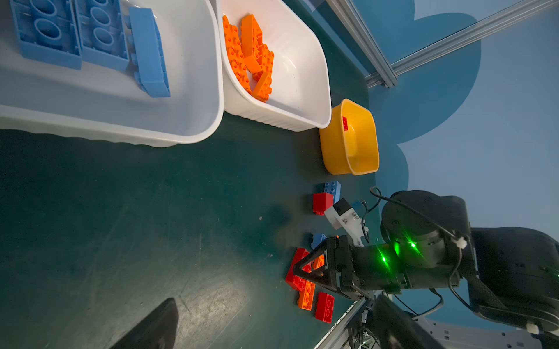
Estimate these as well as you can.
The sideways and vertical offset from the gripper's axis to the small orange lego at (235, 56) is 5.6 centimetres left and 11.6 centimetres up.
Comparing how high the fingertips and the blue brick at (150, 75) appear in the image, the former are lower.
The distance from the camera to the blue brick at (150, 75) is 18.4 centimetres.
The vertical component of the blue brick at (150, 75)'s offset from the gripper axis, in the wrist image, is 9.2 centimetres up.
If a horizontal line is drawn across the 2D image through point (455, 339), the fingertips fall above it.
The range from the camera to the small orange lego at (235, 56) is 27.1 centimetres.
